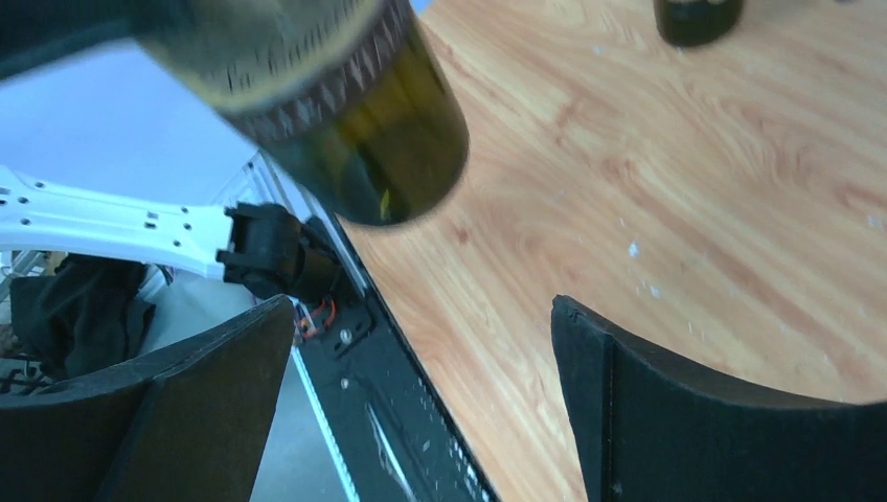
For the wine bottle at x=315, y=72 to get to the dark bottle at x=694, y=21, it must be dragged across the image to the right.
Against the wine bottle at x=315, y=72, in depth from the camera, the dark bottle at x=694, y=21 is farther.
